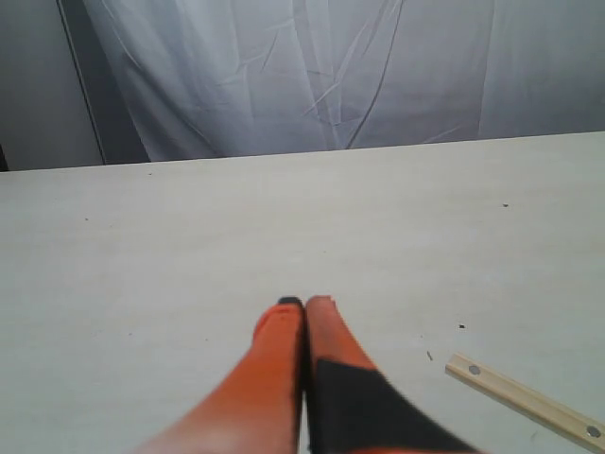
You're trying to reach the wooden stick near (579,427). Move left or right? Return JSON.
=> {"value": "right"}
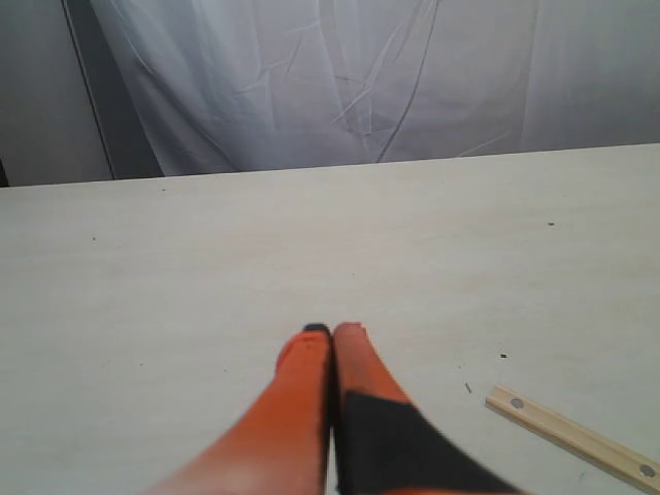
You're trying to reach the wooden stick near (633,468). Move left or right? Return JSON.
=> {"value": "right"}
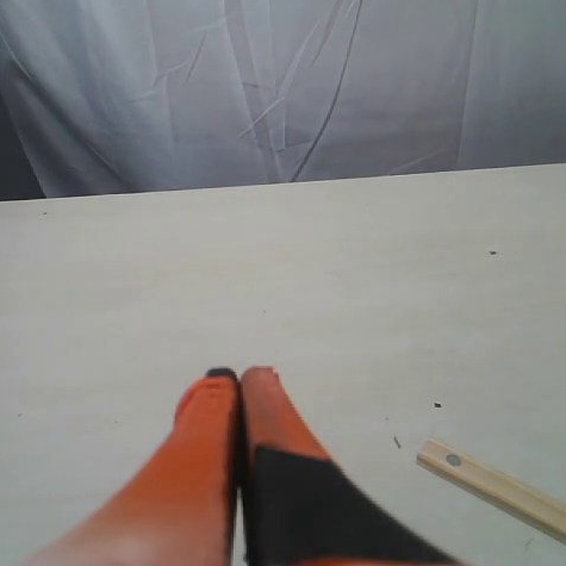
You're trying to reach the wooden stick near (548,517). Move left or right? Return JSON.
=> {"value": "right"}
